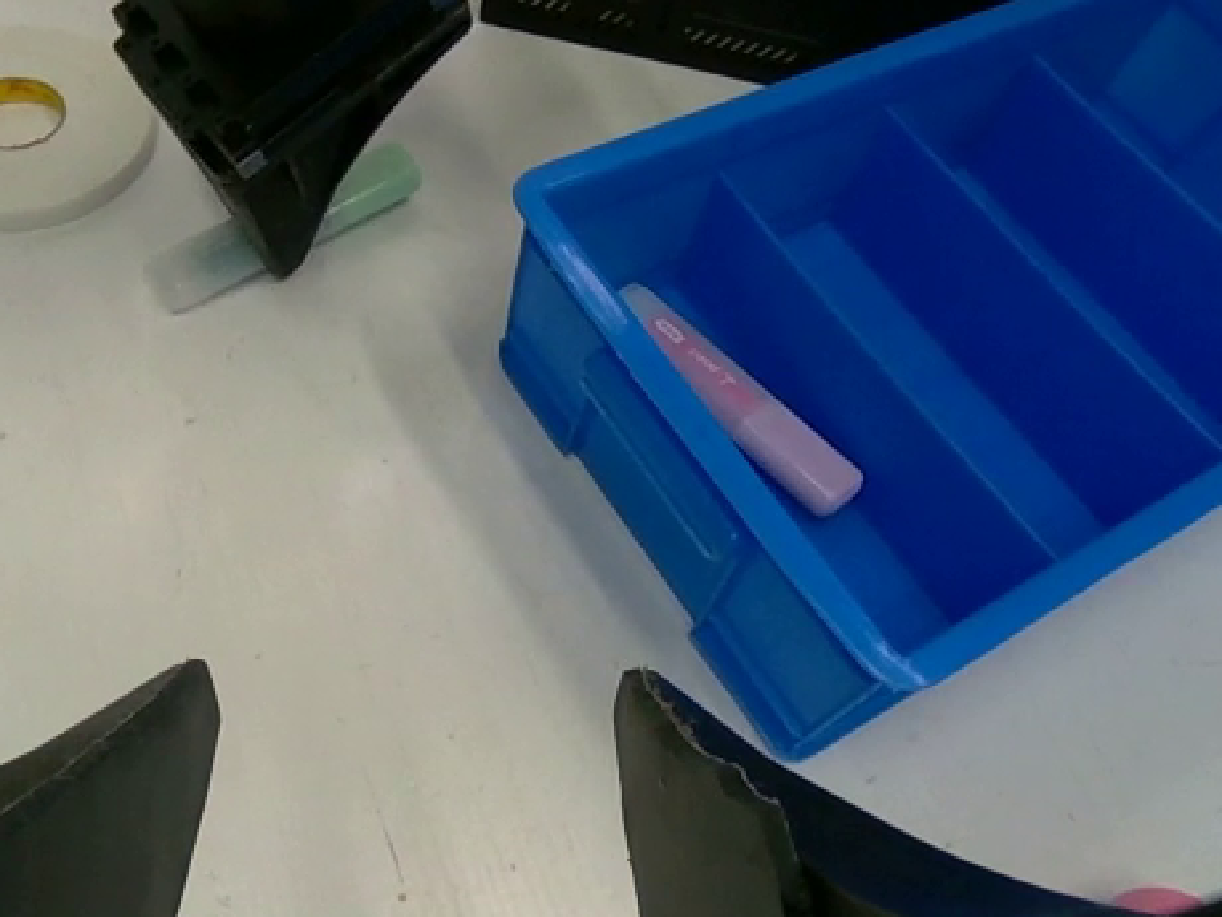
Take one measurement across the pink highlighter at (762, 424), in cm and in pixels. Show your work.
True size ≈ 11.4 cm
Opposite edges: (622, 294), (846, 502)
Size in the image = √((846 − 622)² + (502 − 294)²) = 306 px
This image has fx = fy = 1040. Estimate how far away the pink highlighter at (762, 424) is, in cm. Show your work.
Distance = focal length × true size ÷ size in the image = 1040 × 11.4 ÷ 306 = 38.7 cm
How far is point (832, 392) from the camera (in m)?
0.365
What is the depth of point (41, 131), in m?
0.429
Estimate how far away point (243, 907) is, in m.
0.304
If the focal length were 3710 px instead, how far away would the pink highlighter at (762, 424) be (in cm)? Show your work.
Distance = focal length × true size ÷ size in the image = 3710 × 11.4 ÷ 306 = 138.2 cm
